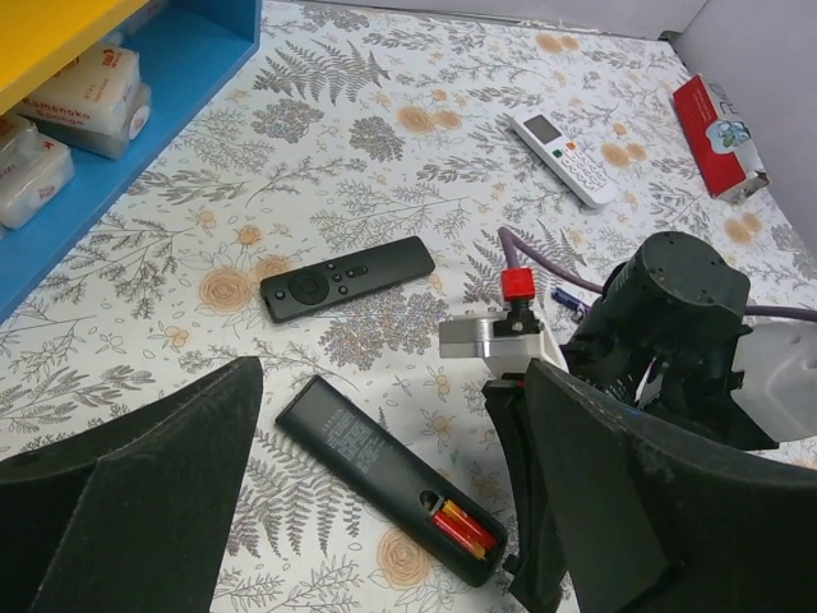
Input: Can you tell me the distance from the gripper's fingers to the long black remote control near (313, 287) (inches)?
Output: 10.3
